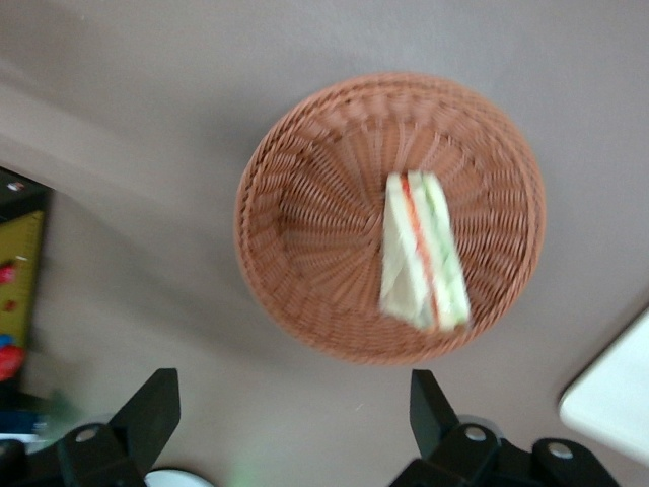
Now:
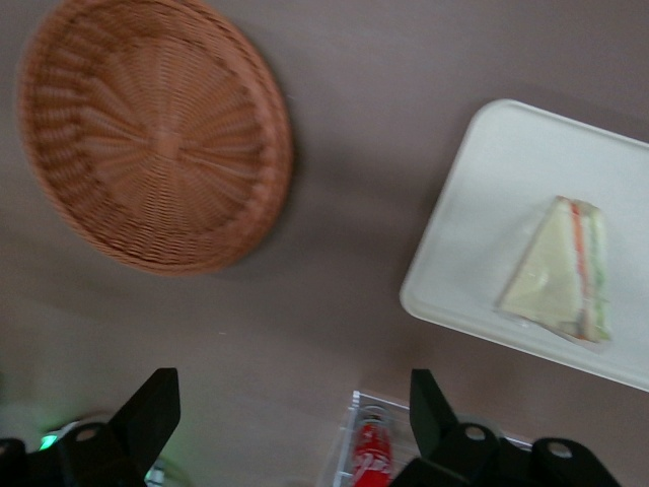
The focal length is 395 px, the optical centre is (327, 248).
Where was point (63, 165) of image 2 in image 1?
[263, 231]
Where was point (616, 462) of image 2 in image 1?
out of view
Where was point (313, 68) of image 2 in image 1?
[559, 184]
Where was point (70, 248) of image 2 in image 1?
[217, 301]
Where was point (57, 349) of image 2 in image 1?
hidden
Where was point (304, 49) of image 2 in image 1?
[557, 164]
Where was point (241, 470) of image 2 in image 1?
out of view
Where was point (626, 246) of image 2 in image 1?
out of view
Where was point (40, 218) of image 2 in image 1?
[192, 267]
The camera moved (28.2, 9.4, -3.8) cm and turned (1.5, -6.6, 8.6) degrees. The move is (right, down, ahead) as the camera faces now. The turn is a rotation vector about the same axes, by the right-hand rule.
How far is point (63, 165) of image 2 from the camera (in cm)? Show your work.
Same point in image 1: (263, 231)
Lens distortion: small
Corrected for the turn = (263, 231) rotated by (-1.5, 6.6, -8.6) degrees = (308, 248)
Disparity in x = 308 - 63 = 245 px
Pixels from centre = 308 - 327 = -19 px
Depth = (focal length * move right - pixels from centre * move ahead) / disparity = (395 * 28.2 - (-19) * (-3.8)) / 245 = (11139 - 72.2) / 245 = 11066.8 / 245 = 45.2 cm
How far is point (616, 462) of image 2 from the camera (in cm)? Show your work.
Same point in image 1: out of view, so can't triangulate
Estimated depth ≈ 54.8 cm
